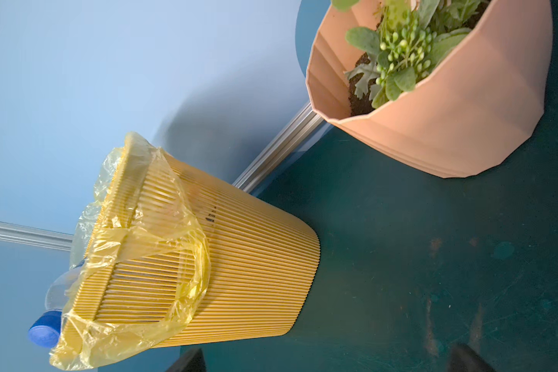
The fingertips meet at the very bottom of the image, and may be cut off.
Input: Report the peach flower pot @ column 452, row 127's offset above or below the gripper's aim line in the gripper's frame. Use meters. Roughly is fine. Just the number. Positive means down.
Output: -0.05
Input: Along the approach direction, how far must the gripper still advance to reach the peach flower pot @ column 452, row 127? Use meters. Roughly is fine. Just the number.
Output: 0.15
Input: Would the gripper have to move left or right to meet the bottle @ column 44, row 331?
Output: left
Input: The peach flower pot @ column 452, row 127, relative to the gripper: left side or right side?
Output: right
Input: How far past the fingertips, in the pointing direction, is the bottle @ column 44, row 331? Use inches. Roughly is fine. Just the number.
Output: 5
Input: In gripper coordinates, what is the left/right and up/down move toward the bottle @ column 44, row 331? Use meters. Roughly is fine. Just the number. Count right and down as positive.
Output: (-0.26, 0.12)
